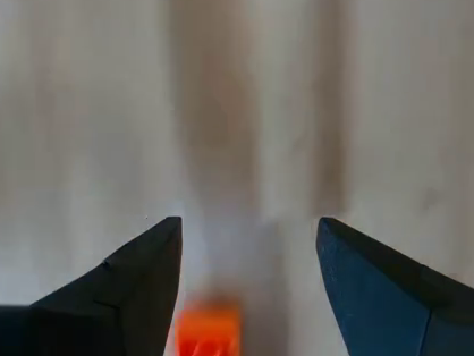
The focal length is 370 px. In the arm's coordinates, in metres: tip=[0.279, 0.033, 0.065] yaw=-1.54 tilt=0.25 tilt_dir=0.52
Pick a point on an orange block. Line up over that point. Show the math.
Orange block: at (209, 327)
Where the gripper would land: (262, 189)
Offset right in the picture ≈ -0.026 m
Offset up in the picture ≈ -0.071 m
Picture right, in the arm's axes = (cos(yaw), sin(yaw)) = (cos(-1.54), sin(-1.54)) = (0.031, -1.000)
Picture up, in the arm's axes = (-sin(yaw), cos(yaw)) = (1.000, 0.031)
Move = offset right × picture right + offset up × picture up = -0.026 × (0.031, -1.000) + (-0.071) × (1.000, 0.031) = (-0.072, 0.024) m
Target = tip + move = (0.279, 0.033) + (-0.072, 0.024) = (0.207, 0.057) m
Length of the move = √((-0.072)² + 0.024²) = 0.076 m
Lined up already (within 0.02 m)? 0.076 ≥ 0.02, so no
